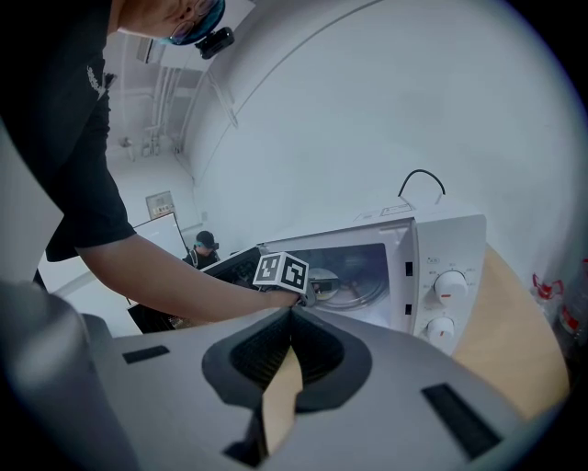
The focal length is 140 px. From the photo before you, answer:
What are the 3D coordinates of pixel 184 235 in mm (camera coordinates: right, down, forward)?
(-1810, -13, 1950)

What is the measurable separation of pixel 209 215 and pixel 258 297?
2263 millimetres

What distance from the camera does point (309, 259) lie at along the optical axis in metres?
0.50

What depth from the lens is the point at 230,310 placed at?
0.612ft

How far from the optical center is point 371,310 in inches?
9.96

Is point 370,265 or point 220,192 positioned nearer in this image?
point 370,265

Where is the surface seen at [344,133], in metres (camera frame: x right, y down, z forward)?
(0.248, -0.500, 0.568)

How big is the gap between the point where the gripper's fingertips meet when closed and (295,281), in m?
0.14

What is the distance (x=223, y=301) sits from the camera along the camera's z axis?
0.19 meters

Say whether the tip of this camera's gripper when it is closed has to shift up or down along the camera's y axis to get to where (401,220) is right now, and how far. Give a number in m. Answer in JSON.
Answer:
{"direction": "up", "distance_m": 0.072}

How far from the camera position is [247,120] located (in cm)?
89.5

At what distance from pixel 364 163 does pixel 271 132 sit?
2.140 ft

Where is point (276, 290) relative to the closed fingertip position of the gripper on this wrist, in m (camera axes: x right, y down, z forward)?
(-0.025, 0.047, 0.138)

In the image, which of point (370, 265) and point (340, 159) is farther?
point (340, 159)

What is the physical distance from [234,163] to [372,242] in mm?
1377

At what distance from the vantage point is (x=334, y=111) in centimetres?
54.4

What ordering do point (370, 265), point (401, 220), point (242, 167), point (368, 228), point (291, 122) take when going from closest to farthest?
1. point (401, 220)
2. point (368, 228)
3. point (370, 265)
4. point (291, 122)
5. point (242, 167)

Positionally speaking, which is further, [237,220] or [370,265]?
[237,220]

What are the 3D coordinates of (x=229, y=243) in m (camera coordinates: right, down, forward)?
(-0.901, 0.105, 1.838)

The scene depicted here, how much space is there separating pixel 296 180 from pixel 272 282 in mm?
748

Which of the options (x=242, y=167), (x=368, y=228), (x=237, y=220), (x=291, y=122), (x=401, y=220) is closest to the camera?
(x=401, y=220)

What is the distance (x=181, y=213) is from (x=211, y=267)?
240.8 centimetres

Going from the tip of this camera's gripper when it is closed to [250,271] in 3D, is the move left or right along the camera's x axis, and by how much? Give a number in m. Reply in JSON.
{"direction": "left", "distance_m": 0.099}

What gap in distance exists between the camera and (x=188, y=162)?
6.436ft

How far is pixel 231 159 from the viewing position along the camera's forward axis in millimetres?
1177

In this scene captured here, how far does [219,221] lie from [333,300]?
1910 millimetres

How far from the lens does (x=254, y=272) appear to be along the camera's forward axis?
0.33 meters
